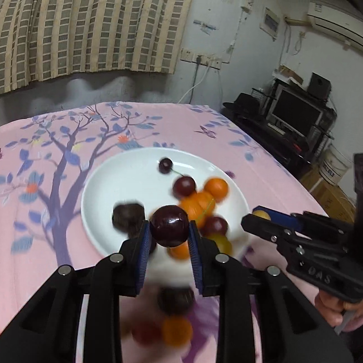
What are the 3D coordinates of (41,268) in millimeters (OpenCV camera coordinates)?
(-173, 110, 141)

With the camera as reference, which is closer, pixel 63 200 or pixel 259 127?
pixel 63 200

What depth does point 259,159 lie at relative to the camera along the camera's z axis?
0.448 meters

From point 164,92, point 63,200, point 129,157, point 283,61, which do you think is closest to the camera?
point 63,200

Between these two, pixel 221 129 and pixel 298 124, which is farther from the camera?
pixel 298 124

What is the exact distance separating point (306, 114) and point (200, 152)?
1245mm

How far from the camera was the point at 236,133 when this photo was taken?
0.534m

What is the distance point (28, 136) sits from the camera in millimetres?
300

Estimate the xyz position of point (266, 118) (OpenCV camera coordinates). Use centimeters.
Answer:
(81.3, -58.5, 140.7)

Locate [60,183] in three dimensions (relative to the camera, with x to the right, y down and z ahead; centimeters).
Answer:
(-20.8, 0.3, 24.4)

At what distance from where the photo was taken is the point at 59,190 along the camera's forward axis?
0.766ft

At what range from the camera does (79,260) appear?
16.9cm

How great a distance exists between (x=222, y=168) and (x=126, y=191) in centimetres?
22.6

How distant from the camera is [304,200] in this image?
368mm

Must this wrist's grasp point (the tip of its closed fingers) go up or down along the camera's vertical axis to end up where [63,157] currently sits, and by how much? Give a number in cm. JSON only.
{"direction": "up", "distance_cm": 8.7}

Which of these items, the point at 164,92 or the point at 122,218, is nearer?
the point at 122,218

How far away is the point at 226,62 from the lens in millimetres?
1040

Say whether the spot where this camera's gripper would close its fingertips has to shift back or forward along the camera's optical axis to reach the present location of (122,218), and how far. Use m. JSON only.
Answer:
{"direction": "forward", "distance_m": 0.053}

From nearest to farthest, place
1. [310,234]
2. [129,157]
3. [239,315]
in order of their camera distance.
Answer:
1. [239,315]
2. [310,234]
3. [129,157]

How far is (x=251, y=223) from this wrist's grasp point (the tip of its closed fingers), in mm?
80

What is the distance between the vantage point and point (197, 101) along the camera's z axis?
3.768ft

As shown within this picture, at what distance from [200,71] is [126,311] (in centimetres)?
127.1

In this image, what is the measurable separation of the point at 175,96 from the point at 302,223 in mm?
1124

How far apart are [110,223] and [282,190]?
1.259 feet

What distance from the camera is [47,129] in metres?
0.343

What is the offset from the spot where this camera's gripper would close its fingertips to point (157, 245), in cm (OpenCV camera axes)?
(-2.0, 4.8, 8.3)

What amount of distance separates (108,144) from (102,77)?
0.694 meters
